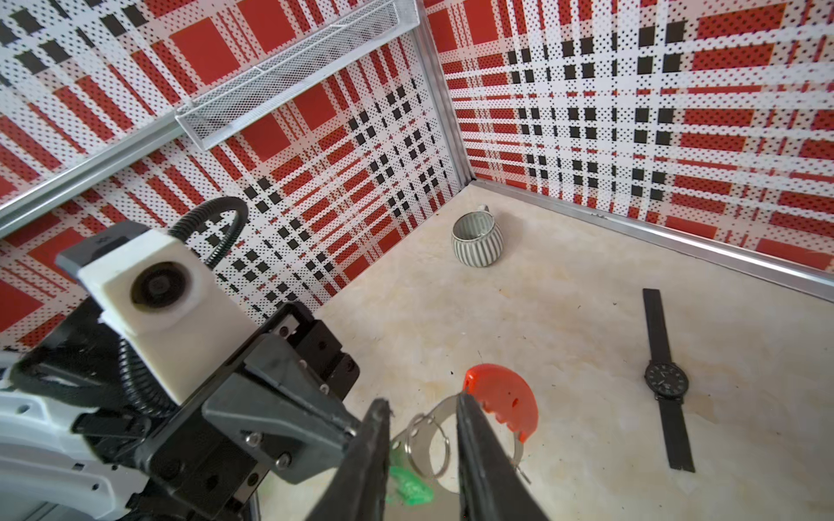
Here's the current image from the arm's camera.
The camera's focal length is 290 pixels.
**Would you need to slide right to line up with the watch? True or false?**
True.

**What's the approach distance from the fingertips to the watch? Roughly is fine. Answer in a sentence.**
The gripper's remaining advance to be level with the watch is 192 millimeters.

